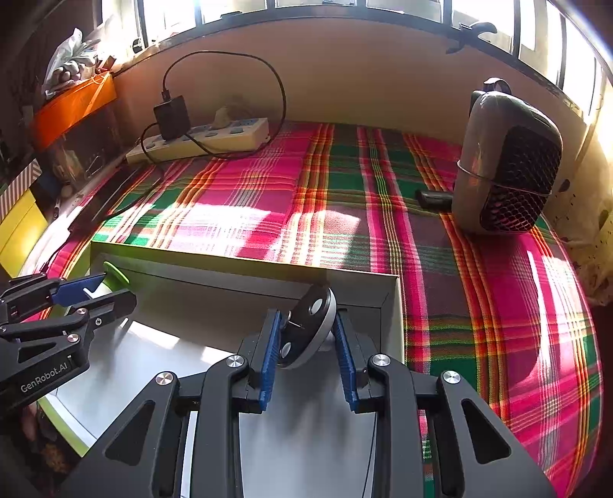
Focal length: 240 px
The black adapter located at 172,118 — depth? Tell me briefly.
Roughly 0.278 m.

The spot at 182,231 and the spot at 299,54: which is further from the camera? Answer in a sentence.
That would be the spot at 299,54.

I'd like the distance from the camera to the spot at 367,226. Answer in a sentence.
Its depth is about 0.188 m.

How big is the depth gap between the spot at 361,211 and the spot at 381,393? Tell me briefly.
Around 0.139 m, I think.

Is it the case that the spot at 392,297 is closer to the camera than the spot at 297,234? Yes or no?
yes

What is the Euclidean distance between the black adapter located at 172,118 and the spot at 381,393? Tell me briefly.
approx 0.407 m

